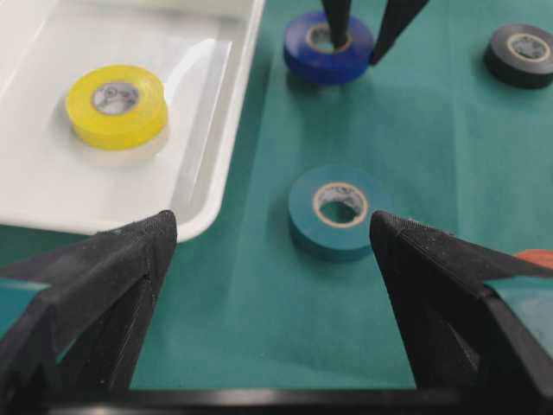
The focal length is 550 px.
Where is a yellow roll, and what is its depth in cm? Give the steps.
Position in the image: (116, 107)
Edges: (68, 115), (163, 99)
Apparent size = √((163 − 68)² + (115 − 99)²) = 96 px
True size ≈ 7.1 cm
Depth = focal length × true size ÷ apparent size = 550 × 7.1 ÷ 96 = 40.7 cm
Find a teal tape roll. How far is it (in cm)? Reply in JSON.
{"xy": [333, 239], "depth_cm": 36.1}
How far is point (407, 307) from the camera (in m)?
0.14
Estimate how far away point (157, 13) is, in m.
0.52
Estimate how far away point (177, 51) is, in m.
0.49
